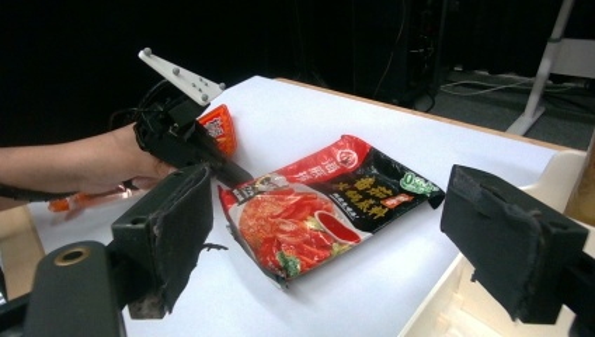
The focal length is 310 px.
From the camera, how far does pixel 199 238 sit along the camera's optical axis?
0.086 meters

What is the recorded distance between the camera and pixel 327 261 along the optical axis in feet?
0.954

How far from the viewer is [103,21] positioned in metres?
1.021

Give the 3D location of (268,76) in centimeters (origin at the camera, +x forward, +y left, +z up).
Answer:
(165.6, 15.3, 49.6)

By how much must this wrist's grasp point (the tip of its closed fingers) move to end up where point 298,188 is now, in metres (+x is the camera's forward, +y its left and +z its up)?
(0.222, 0.007, -0.016)

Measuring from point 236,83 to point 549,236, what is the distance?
1.557 meters

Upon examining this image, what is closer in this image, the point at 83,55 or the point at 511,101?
the point at 83,55

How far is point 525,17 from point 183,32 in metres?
1.845

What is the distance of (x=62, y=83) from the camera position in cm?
100.1

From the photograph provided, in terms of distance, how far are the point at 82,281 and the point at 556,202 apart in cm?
31.4

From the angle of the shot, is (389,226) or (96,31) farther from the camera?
(96,31)

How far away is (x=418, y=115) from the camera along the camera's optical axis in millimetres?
483

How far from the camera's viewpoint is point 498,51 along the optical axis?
1887 mm

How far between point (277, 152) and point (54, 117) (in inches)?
38.52

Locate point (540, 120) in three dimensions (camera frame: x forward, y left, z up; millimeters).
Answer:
(1522, -1228, 241)

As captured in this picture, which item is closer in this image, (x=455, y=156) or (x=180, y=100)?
(x=180, y=100)

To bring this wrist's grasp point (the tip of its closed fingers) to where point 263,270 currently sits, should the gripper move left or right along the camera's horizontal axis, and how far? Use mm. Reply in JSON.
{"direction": "left", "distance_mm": 37}

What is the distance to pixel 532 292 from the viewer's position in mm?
66

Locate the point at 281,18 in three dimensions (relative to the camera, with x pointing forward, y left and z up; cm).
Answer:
(157.2, 8.0, 77.0)

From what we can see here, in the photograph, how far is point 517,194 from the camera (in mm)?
74

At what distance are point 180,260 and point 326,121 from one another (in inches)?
17.89

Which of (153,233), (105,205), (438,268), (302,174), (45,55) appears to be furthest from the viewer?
(45,55)

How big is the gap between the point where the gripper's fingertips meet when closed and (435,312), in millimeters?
162

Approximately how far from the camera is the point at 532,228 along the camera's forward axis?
6.4 cm

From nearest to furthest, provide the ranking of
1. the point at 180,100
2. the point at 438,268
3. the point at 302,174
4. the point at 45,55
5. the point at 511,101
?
the point at 438,268, the point at 180,100, the point at 302,174, the point at 45,55, the point at 511,101

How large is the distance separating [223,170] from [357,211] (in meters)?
0.154

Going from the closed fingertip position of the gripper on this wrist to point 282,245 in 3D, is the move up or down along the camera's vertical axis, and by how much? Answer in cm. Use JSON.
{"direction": "down", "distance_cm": 6.1}
